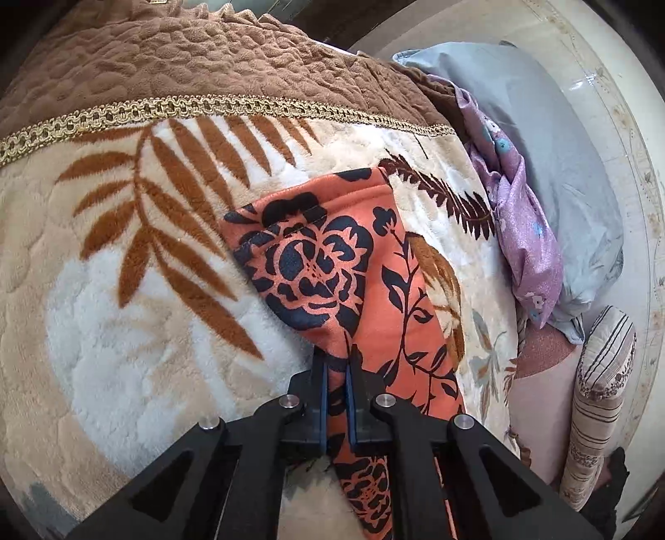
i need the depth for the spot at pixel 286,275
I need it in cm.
Roughly 10.2 cm

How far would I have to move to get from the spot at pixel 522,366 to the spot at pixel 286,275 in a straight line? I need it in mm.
Roughly 512 mm

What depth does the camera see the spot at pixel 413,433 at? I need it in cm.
Roughly 6.2 cm

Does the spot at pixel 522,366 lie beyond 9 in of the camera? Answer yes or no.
Yes

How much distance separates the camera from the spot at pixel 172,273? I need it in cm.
Roughly 7.6 cm

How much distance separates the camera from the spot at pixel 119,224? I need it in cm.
Roughly 6.4 cm

